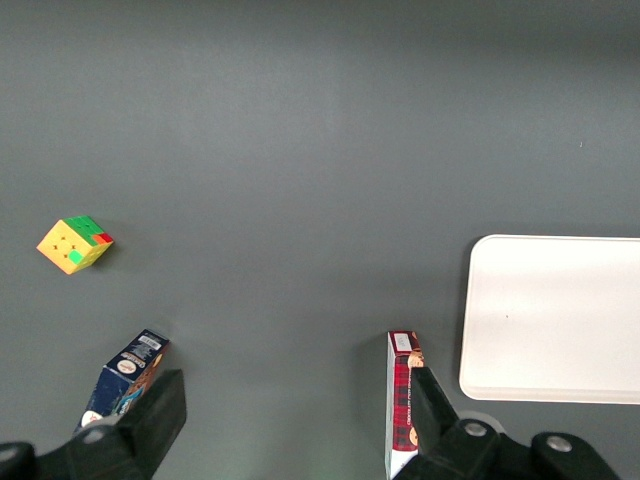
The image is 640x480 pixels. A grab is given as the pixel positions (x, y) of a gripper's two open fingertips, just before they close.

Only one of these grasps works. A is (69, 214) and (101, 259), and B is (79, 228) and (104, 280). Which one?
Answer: A

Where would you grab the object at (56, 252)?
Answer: [[63, 214], [98, 267]]

